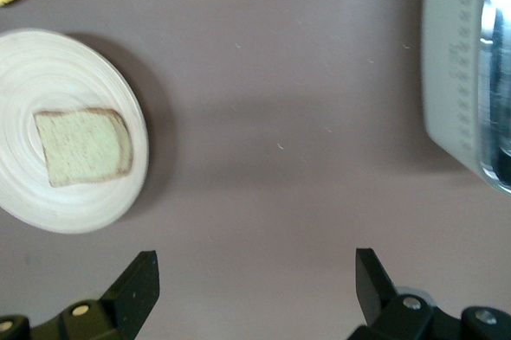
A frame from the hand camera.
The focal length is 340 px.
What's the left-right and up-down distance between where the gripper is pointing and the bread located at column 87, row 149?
Left 263 mm, then up 0 mm.
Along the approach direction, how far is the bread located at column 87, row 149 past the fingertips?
322 mm.
